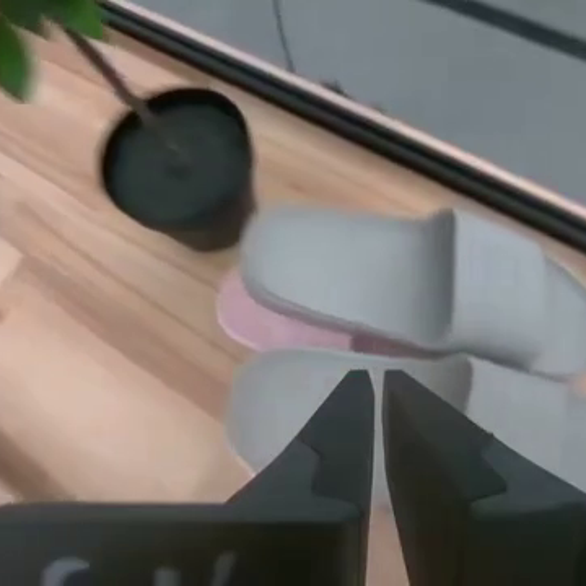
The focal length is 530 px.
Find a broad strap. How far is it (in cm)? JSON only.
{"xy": [497, 308], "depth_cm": 34.0}
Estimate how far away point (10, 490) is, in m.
0.400
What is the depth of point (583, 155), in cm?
146.7
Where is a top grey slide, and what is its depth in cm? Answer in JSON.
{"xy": [440, 284], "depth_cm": 35.1}
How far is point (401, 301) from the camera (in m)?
0.354
